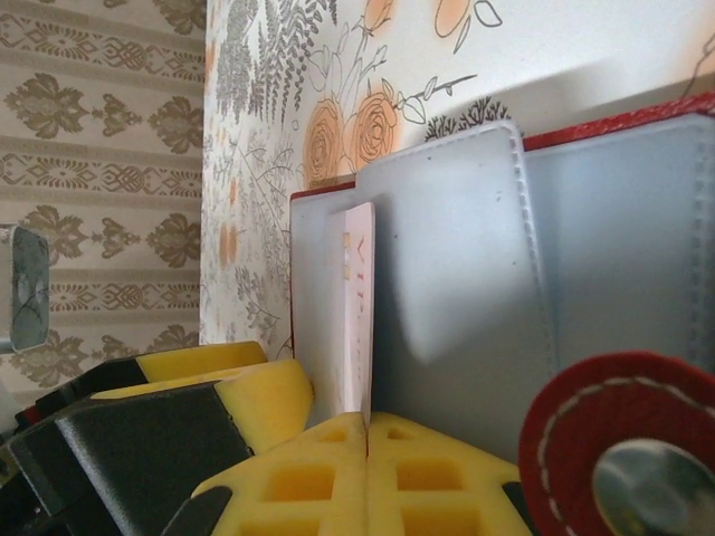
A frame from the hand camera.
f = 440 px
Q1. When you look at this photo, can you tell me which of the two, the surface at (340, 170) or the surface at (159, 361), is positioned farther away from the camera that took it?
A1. The surface at (159, 361).

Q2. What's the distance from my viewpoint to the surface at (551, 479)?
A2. 50 mm.

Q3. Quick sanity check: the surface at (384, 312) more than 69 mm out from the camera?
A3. Yes.

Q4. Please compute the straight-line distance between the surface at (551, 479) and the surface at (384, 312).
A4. 61 mm.

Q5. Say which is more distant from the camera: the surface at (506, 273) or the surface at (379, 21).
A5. The surface at (379, 21).

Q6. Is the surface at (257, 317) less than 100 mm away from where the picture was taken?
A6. No.

